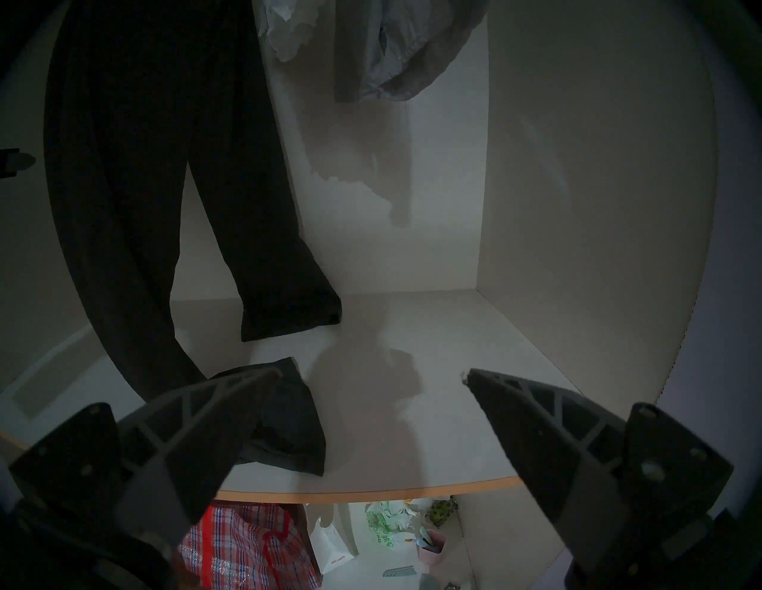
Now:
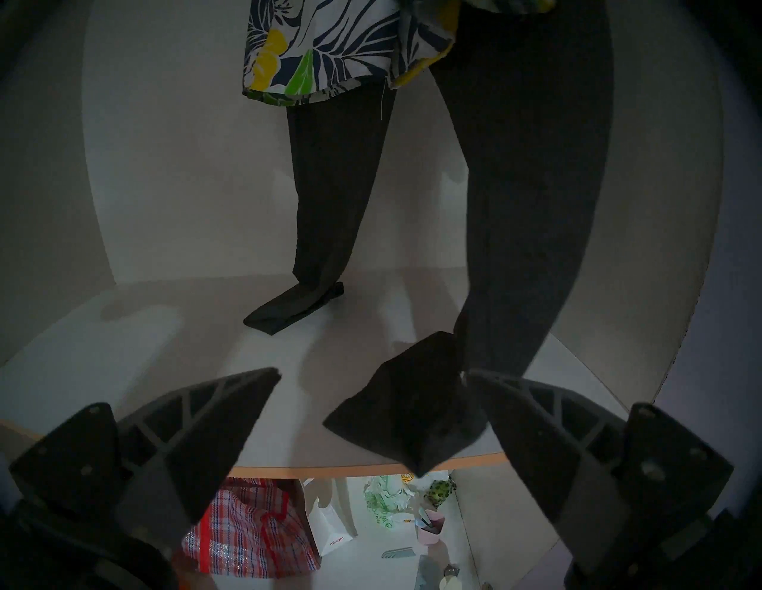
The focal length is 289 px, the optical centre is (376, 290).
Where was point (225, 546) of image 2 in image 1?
[227, 563]
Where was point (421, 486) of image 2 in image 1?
[422, 506]
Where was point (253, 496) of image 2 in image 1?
[255, 515]
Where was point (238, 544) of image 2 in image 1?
[240, 561]
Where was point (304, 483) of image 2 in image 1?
[306, 505]
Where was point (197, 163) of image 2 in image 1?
hidden
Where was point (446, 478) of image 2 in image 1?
[447, 498]
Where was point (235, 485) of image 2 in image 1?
[237, 504]
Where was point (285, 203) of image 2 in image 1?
hidden
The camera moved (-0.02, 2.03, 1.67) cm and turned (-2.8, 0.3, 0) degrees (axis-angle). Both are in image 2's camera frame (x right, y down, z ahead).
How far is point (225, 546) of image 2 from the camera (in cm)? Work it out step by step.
In image 1: (227, 563)
Lens distortion: too large to triangulate
Depth ≈ 66.3 cm
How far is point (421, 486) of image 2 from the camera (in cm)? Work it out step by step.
In image 1: (422, 506)
Lens distortion: too large to triangulate
Depth ≈ 87.5 cm
